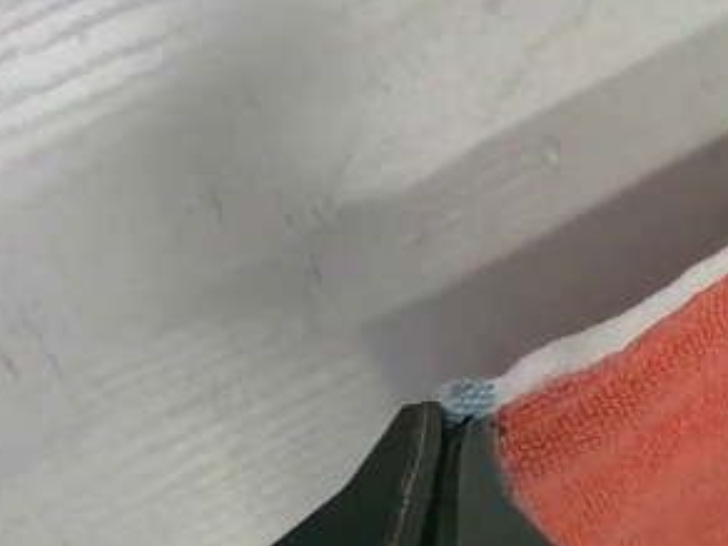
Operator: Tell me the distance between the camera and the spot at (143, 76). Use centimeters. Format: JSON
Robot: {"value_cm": 17.6}
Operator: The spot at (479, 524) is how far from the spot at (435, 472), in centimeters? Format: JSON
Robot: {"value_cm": 1.9}
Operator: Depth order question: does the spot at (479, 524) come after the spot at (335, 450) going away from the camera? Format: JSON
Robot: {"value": false}
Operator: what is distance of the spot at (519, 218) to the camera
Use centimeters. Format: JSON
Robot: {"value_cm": 19.1}
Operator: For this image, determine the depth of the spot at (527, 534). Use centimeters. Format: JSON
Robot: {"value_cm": 9.3}
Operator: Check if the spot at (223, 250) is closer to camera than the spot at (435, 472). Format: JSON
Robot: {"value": false}
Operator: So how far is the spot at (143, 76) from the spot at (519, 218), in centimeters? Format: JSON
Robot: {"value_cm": 7.3}
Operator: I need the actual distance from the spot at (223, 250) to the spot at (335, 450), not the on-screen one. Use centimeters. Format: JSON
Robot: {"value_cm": 4.7}
